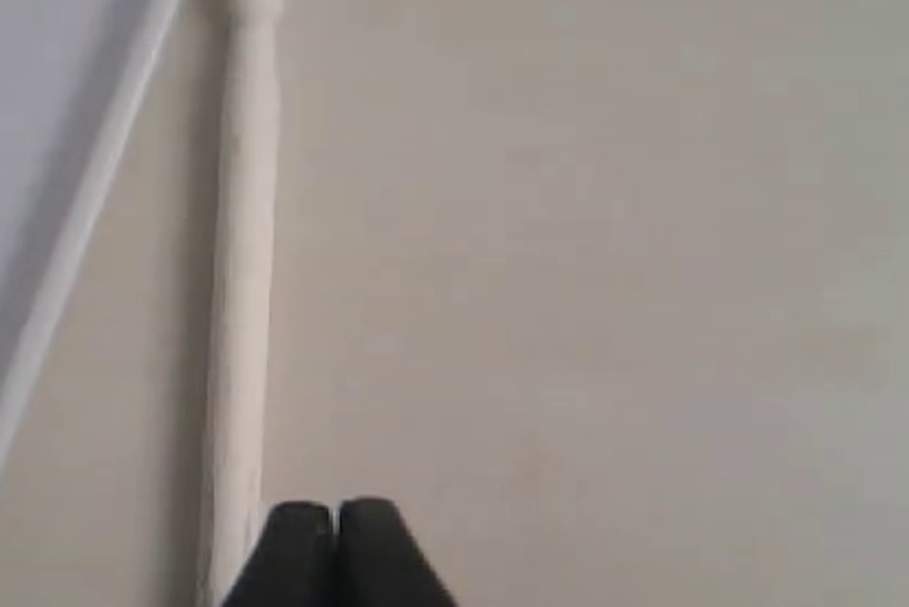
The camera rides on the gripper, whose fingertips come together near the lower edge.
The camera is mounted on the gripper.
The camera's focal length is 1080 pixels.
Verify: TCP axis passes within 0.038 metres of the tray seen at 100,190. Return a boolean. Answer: False
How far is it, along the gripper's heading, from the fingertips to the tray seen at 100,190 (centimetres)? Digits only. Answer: 15.6
